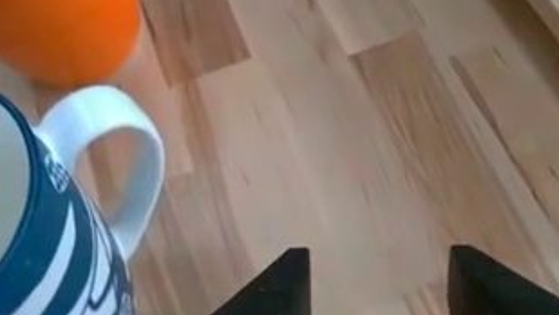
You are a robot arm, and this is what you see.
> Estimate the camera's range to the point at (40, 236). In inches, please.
The point at (40, 236) appears at a camera distance of 5.9 in.
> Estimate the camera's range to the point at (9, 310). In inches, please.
The point at (9, 310) appears at a camera distance of 5.8 in.
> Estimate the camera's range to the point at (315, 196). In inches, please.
The point at (315, 196) appears at a camera distance of 10.1 in.
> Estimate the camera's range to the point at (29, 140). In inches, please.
The point at (29, 140) appears at a camera distance of 6.2 in.
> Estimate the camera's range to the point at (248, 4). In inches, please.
The point at (248, 4) appears at a camera distance of 12.3 in.
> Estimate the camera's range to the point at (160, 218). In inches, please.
The point at (160, 218) appears at a camera distance of 10.2 in.
